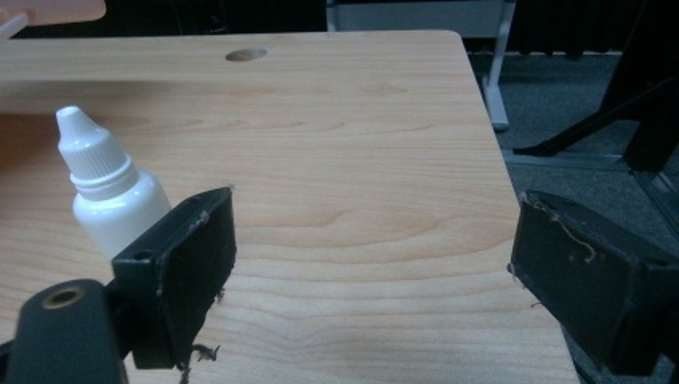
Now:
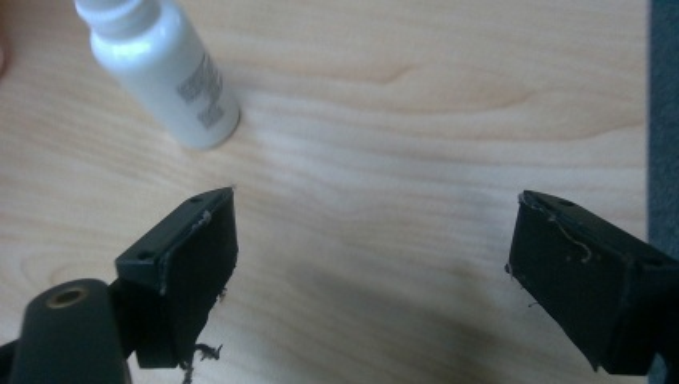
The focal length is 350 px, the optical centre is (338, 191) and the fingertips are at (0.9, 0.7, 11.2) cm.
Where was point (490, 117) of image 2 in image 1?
[412, 242]
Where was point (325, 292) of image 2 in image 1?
out of view
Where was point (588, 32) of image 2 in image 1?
[469, 177]
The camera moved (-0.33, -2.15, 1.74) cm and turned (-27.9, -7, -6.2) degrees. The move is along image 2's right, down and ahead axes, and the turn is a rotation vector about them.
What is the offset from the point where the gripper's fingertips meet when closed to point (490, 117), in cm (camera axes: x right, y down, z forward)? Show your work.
Same point in image 1: (412, 242)
Lens distortion: small
Without the rotation = (412, 242) rotated by (27.9, 7, 6.2) degrees = (467, 76)
Parallax in y = 76 - 117 = -41 px
Pixels from centre = 76 - 191 = -115 px
Depth = (focal length * move down - pixels from centre * move ahead) / parallax = (350 * (-2.15) - (-115) * 1.74) / (-41) = (-752.5 - (-200.1)) / (-41) = -552.4 / (-41) = 13.5 cm
Right of the camera = (x - centre x) * depth / focal length = (490 - 338) * 13.5 / 350 = 5.9 cm
Down from the camera = (y - centre y) * depth / focal length = (117 - 191) * 13.5 / 350 = -2.9 cm
Offset = (right, down, depth) - fingertips = (5.9, -2.9, 13.5) - (0.9, 0.7, 11.2) = (5.0, -3.6, 2.3) cm
Between the fingers? no
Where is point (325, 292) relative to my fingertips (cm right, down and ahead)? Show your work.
Same point in image 1: out of view, so can't triangulate
Depth: about 11.9 cm
Right of the camera = (x - centre x) * depth / focal length = (325 - 338) * 11.9 / 350 = -0.4 cm
Down from the camera = (y - centre y) * depth / focal length = (292 - 191) * 11.9 / 350 = 3.4 cm
Offset = (right, down, depth) - fingertips = (-0.4, 3.4, 11.9) - (0.9, 0.7, 11.2) = (-1.3, 2.7, 0.7) cm
Between the fingers? no
